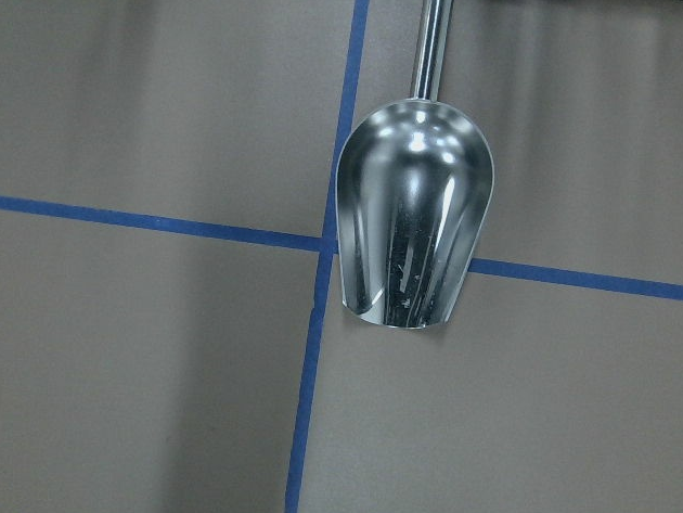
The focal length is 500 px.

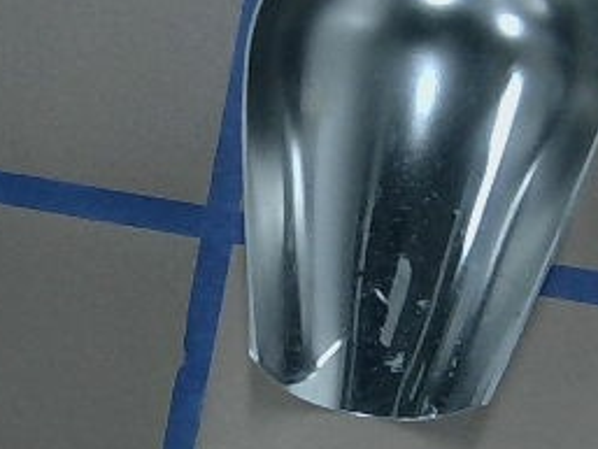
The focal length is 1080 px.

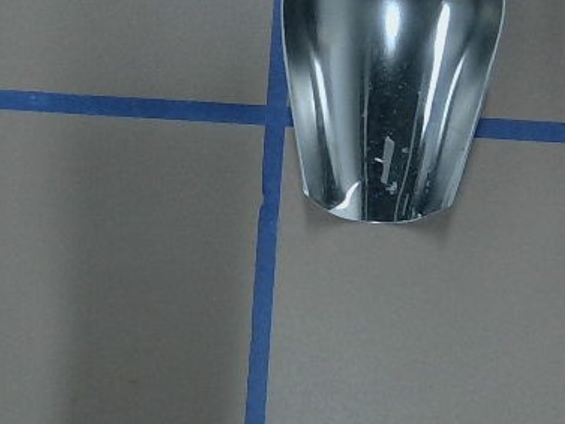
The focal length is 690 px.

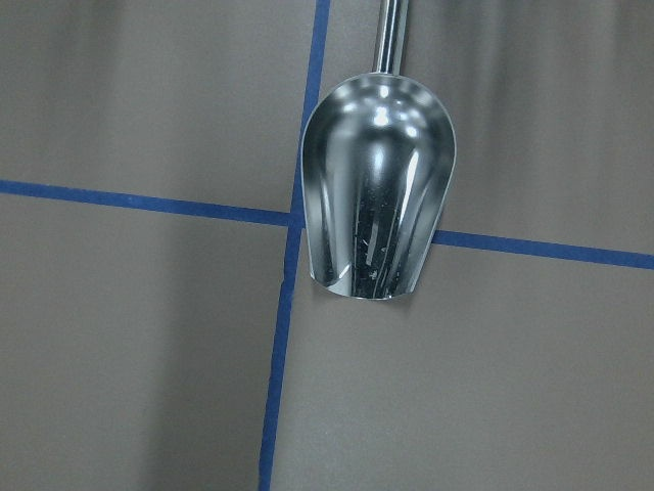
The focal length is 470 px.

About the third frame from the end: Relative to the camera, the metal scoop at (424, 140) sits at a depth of 12 inches.
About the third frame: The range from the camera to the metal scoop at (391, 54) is 12 inches.
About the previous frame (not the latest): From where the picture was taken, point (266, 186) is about 14 inches away.
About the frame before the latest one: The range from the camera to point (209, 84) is 14 inches.
